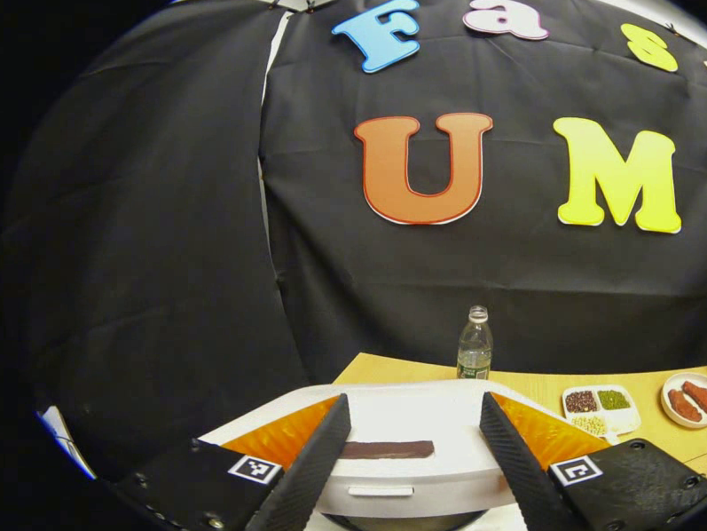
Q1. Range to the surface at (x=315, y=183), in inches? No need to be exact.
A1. 26 inches.

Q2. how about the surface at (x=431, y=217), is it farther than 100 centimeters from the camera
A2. No.

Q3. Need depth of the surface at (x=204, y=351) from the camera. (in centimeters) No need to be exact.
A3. 58 centimeters.

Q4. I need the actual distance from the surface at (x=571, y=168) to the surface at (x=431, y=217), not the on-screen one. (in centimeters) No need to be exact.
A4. 33 centimeters.

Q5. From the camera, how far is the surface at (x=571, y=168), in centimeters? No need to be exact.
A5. 42 centimeters.

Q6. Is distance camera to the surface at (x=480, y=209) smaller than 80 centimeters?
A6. Yes.

